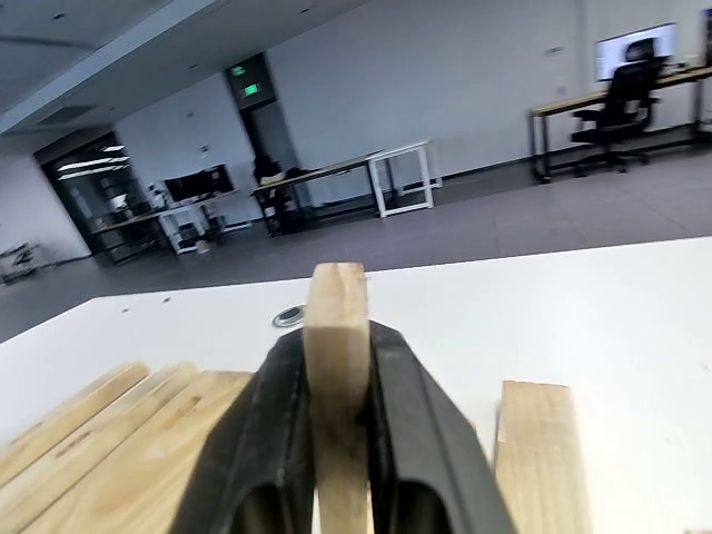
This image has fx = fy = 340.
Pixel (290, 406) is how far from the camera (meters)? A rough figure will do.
0.06

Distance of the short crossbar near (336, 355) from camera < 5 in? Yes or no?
Yes.

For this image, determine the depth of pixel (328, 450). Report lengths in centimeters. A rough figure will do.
7

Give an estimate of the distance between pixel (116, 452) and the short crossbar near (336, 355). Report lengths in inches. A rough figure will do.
11

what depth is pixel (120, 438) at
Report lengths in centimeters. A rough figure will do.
27

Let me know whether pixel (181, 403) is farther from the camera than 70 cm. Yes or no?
No.

